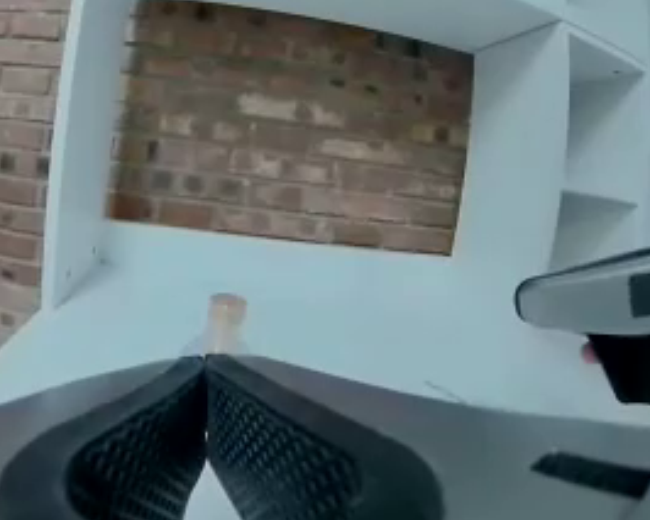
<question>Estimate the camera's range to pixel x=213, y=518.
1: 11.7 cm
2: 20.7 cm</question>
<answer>2: 20.7 cm</answer>
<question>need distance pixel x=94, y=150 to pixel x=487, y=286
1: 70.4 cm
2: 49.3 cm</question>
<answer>1: 70.4 cm</answer>
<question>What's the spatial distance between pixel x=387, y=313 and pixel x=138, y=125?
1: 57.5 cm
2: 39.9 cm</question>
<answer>1: 57.5 cm</answer>
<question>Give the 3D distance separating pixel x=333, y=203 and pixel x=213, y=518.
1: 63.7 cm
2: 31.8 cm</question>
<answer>1: 63.7 cm</answer>
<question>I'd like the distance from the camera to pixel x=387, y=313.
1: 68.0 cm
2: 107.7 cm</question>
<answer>1: 68.0 cm</answer>
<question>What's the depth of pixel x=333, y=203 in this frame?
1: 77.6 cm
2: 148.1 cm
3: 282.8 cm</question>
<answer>1: 77.6 cm</answer>
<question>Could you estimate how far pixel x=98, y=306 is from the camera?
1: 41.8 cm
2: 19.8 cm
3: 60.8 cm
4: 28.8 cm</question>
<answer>1: 41.8 cm</answer>
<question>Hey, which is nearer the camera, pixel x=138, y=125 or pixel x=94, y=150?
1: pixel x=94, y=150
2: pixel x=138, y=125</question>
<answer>1: pixel x=94, y=150</answer>
